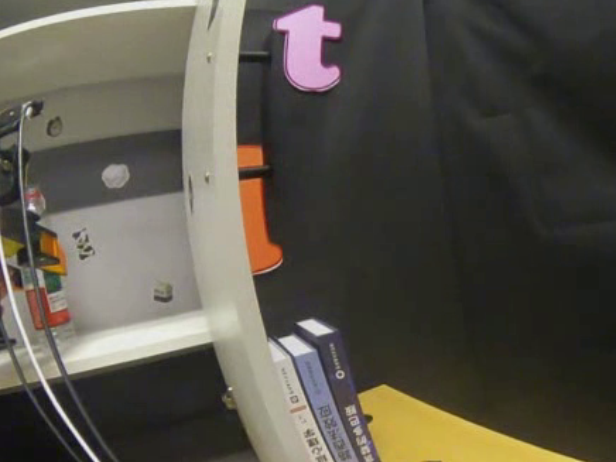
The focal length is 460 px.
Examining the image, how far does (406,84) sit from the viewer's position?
47.95 inches

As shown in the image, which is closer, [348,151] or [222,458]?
[222,458]

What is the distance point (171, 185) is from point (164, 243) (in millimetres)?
115

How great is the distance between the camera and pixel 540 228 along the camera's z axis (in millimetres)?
1015

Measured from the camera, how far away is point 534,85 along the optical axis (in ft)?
3.280

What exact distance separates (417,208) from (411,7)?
0.726 m

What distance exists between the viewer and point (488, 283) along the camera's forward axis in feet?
3.797

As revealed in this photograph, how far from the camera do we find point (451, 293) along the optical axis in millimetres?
1227

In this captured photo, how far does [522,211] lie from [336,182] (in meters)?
0.488

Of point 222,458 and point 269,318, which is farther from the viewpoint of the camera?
point 269,318

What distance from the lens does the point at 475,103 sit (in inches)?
45.51

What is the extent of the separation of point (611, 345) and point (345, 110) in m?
0.977

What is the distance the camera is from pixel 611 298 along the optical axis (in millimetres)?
861

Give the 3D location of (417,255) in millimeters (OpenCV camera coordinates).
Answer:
(301, 75, 1201)

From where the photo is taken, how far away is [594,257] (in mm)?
887

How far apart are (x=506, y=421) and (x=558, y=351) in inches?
14.04

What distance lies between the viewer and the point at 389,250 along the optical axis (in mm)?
1178

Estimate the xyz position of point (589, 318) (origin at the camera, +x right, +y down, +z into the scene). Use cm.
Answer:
(67.9, 24.9, 91.4)

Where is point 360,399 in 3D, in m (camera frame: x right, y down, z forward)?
(0.110, 0.494, 1.110)

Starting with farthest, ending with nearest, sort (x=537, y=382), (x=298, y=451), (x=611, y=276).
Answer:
(x=537, y=382), (x=611, y=276), (x=298, y=451)

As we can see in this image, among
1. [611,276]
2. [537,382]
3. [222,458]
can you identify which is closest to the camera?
[222,458]

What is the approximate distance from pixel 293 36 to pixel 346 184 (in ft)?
1.562

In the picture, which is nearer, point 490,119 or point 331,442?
point 331,442
